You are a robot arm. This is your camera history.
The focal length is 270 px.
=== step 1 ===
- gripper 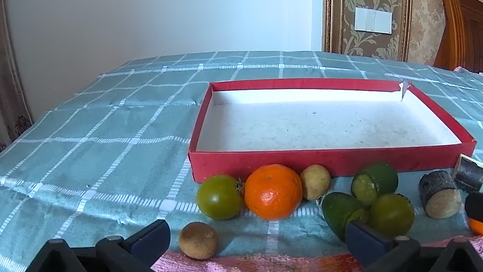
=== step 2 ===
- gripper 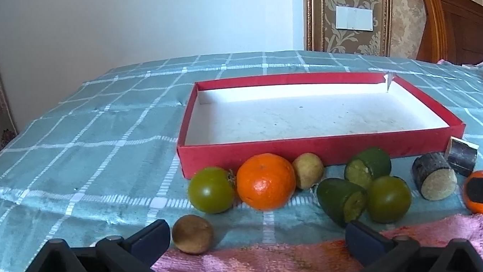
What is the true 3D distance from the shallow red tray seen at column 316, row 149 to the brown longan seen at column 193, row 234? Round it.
0.12 meters
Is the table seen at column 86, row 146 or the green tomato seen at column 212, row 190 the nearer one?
the green tomato
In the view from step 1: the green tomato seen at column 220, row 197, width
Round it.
0.03 meters
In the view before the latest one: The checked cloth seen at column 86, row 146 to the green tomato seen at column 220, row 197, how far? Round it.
0.24 meters
